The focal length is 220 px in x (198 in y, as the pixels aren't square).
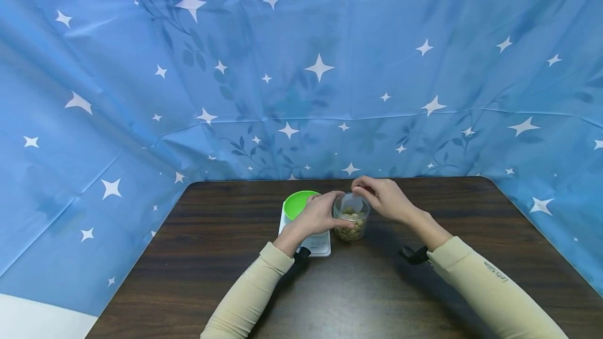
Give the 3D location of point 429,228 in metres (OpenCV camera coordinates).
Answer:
(0.237, 0.118, 0.399)

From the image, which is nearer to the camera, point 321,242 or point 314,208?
point 314,208

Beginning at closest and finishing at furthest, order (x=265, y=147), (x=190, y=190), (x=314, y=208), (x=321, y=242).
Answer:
(x=314, y=208)
(x=321, y=242)
(x=265, y=147)
(x=190, y=190)

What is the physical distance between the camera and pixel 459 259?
358 millimetres

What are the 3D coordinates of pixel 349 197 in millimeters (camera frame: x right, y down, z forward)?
(121, 72, 521)

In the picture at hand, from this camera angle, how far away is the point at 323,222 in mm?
460

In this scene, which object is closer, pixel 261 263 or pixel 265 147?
pixel 261 263

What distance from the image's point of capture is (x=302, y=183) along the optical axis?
78.3 cm

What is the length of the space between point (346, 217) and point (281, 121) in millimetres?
336

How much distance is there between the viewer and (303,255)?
48.3 cm

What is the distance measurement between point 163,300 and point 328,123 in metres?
0.613

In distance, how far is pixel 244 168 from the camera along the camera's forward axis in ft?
2.577

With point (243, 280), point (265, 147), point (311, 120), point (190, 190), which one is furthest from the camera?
point (190, 190)

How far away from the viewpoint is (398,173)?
73.1cm

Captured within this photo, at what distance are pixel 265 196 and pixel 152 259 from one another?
1.152ft

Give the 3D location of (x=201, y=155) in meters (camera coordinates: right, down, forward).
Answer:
(-0.302, -0.048, 0.692)

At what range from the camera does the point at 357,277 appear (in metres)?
0.487

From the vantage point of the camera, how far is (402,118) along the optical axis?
0.581 metres

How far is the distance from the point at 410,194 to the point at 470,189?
176 millimetres

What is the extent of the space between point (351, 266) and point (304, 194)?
8.58 inches

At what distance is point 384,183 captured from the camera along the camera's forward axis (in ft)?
1.471

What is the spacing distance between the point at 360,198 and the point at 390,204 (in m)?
0.099

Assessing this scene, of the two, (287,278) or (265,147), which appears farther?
(265,147)
